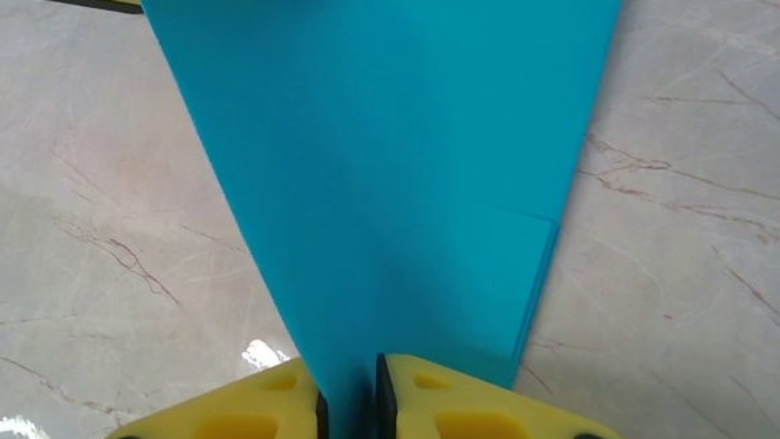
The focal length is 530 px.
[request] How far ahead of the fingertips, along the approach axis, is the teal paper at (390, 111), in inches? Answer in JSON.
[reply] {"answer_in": 1.4}
